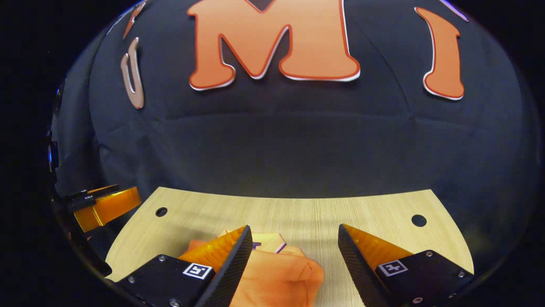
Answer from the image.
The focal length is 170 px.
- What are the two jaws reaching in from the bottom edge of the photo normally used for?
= Gripping and picking up objects
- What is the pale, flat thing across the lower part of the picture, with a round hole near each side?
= A wooden tabletop
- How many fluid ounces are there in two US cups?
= There are 16 US fluid ounces in two US cups.
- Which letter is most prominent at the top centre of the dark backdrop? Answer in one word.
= M
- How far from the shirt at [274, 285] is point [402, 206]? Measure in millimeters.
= 429
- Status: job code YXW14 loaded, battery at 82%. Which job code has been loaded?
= YXW14
